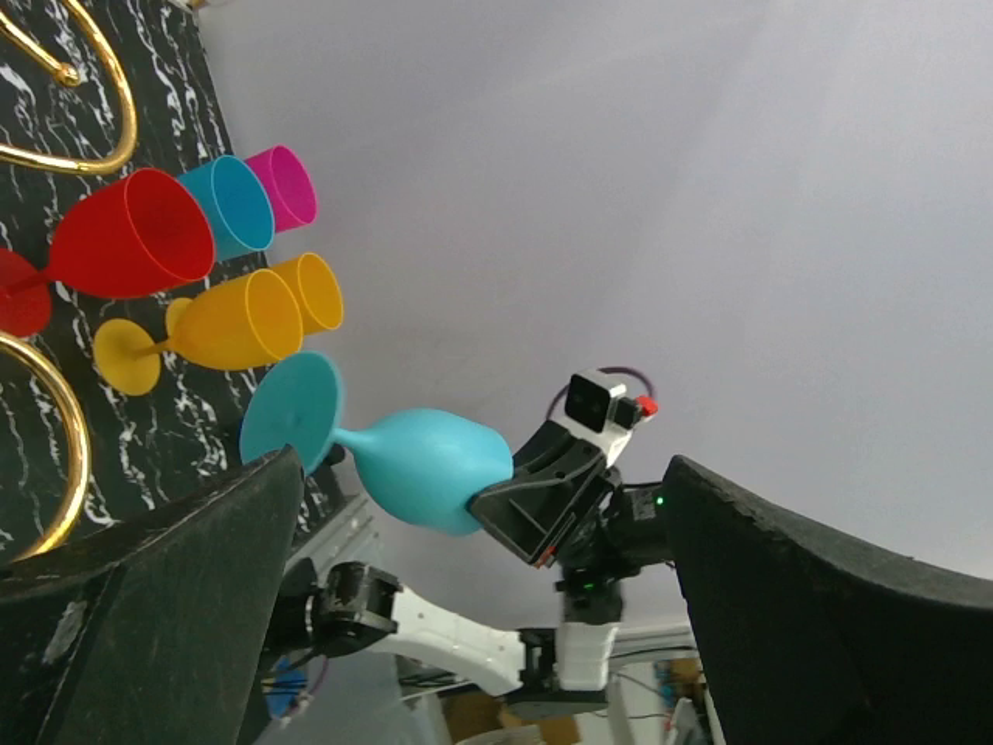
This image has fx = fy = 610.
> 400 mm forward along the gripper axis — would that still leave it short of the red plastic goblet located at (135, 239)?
Nope
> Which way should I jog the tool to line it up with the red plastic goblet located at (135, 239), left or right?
Left
